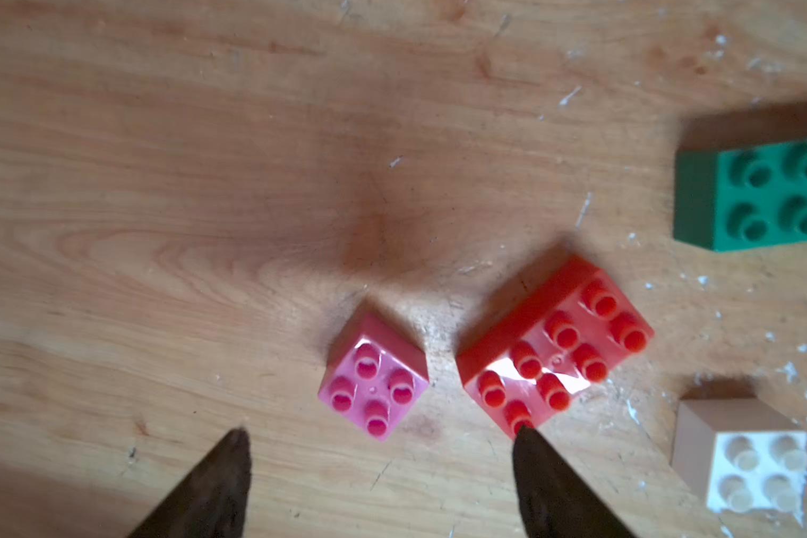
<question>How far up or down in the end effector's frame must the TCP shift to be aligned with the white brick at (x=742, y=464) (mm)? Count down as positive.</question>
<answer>39</answer>
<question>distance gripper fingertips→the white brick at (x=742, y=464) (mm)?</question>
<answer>142</answer>
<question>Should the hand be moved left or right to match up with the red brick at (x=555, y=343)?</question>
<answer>right</answer>
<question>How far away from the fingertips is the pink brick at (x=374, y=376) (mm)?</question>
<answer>35</answer>
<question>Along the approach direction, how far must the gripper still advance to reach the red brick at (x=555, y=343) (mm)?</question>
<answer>35</answer>
